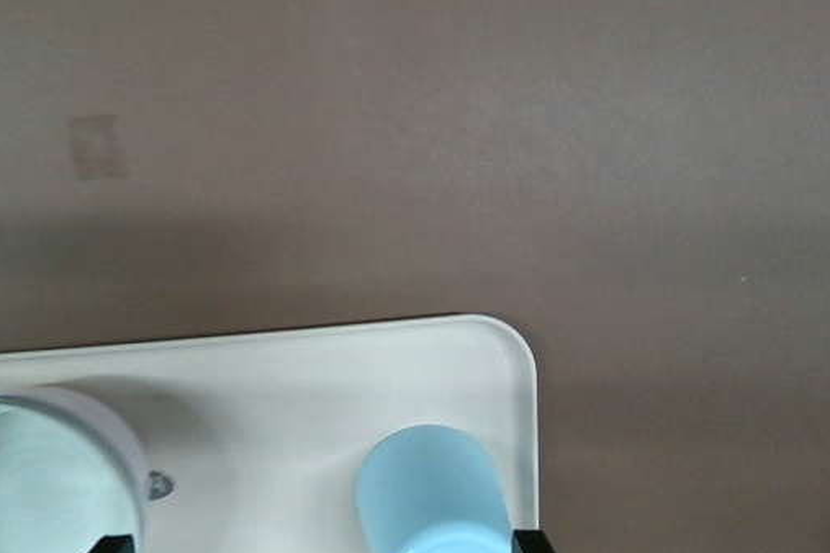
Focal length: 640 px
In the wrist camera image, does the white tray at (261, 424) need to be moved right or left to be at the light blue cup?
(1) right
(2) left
1
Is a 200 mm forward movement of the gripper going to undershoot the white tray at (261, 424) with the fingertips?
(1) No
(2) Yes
1
